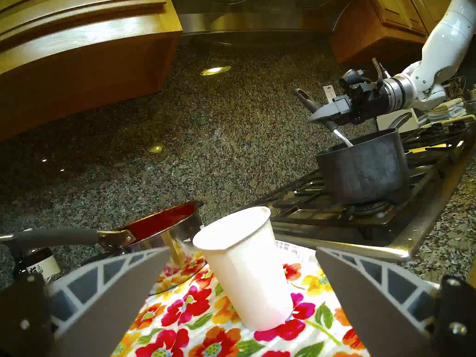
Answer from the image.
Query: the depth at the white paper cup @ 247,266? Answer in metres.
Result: 0.189 metres
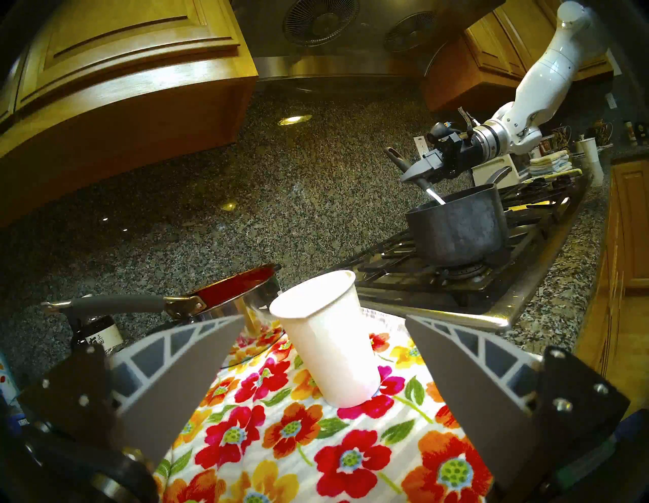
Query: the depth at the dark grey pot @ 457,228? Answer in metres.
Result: 0.330 metres
